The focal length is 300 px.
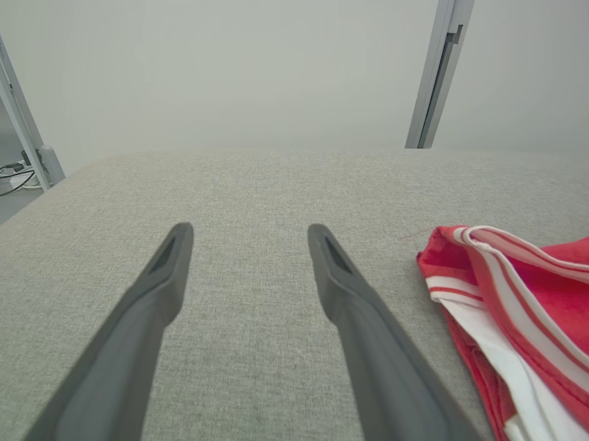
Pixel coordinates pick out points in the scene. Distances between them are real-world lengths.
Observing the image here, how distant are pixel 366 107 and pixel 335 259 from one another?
68.2 centimetres

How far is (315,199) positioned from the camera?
1.020 ft

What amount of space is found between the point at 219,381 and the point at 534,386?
0.15m

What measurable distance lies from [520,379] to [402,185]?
0.22 meters

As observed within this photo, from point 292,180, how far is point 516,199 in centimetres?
22.6

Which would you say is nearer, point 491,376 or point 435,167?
point 491,376

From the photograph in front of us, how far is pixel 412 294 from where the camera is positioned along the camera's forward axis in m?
0.22

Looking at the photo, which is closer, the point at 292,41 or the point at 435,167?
the point at 435,167

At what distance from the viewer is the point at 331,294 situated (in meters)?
0.08

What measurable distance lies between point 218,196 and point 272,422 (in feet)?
0.72

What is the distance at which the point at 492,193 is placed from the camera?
1.076ft

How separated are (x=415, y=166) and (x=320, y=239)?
0.33 m

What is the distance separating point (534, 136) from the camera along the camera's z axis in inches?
28.95

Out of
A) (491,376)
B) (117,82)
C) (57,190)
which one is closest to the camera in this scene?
(491,376)

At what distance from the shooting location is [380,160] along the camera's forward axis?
0.41m

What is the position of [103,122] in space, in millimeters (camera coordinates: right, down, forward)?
(-511, -266, 742)

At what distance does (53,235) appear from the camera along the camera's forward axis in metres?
0.27

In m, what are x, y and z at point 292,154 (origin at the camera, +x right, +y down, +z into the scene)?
(-0.003, -0.096, 0.430)

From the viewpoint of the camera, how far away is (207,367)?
0.558 feet

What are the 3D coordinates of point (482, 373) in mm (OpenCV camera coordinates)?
(97, 79, 166)

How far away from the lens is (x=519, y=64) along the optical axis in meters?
0.65

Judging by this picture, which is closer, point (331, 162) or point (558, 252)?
point (558, 252)

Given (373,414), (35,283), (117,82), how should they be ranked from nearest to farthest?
(373,414) → (35,283) → (117,82)
